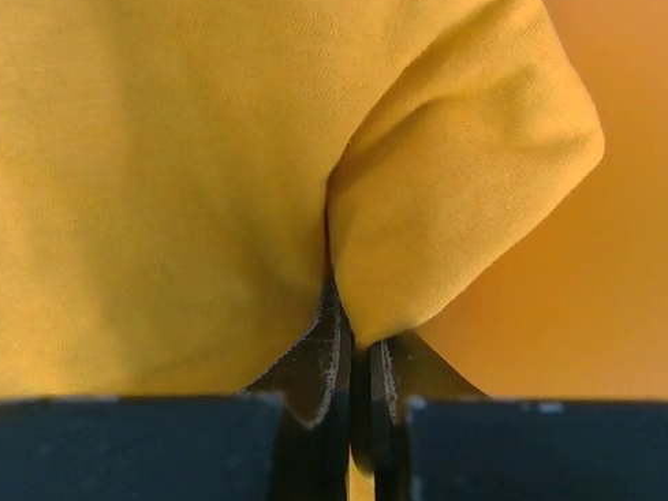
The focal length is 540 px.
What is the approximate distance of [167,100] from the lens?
0.381 ft

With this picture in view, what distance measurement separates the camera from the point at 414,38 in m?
0.107

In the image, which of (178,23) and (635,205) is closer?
(178,23)

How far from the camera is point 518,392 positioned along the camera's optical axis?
7.76 inches

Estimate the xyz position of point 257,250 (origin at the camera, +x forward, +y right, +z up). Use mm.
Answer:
(134, -19, 0)

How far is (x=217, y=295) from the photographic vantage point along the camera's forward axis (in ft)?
0.451

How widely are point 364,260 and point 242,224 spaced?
0.108ft

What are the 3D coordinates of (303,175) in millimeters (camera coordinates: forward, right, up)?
(121, -7, 17)

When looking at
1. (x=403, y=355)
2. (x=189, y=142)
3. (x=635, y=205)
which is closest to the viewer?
(x=403, y=355)

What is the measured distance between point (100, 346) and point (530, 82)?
0.117 meters

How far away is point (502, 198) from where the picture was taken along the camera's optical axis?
10.9cm

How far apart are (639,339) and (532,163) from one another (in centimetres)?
9.2

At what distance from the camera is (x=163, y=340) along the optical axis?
0.138 m

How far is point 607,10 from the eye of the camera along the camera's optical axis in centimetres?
15.0

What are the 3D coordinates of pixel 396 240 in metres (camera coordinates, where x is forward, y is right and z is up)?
(0.113, 0.013, 0.002)

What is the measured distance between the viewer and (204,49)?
0.364 feet

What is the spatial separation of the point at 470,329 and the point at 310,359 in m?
0.130

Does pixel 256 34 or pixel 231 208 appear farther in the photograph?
pixel 231 208

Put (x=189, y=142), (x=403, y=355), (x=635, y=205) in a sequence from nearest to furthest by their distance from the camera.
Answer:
(x=403, y=355)
(x=189, y=142)
(x=635, y=205)

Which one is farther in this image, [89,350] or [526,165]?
[89,350]

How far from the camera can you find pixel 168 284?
0.438ft

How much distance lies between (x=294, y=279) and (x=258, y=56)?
0.181 feet

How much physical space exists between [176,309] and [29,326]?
0.032 m
